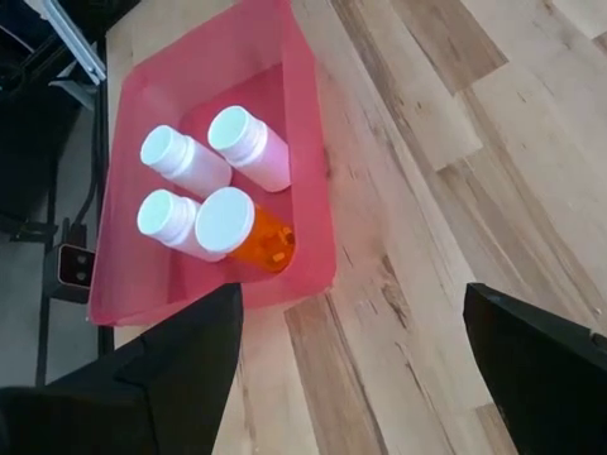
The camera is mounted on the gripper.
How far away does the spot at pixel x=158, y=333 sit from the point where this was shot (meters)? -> 0.077 meters.
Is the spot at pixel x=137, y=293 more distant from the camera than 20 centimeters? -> Yes.
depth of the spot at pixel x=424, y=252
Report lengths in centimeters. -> 26.4 centimeters.
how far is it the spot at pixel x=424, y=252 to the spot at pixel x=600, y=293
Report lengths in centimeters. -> 9.7 centimeters.
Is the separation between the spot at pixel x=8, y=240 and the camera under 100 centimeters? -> No.
